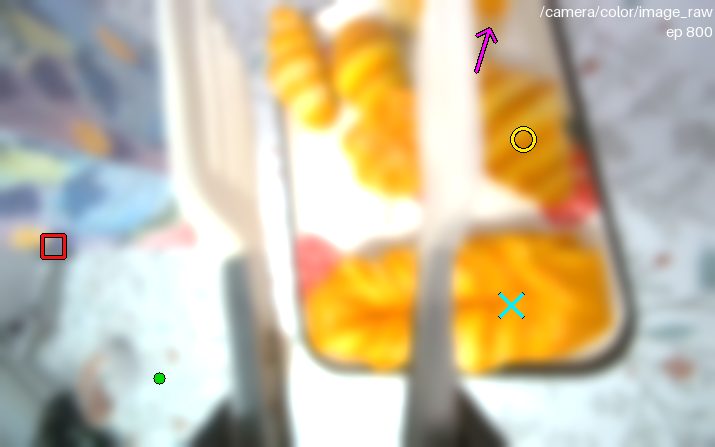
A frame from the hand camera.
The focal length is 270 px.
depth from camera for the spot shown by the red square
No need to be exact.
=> approximately 230 mm
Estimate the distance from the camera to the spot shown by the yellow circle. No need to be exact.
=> approximately 200 mm
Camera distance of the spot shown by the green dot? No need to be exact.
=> approximately 354 mm
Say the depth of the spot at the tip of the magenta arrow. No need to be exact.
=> approximately 221 mm
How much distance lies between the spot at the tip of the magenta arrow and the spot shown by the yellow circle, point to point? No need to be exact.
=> approximately 94 mm
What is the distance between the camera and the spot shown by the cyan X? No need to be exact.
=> approximately 201 mm
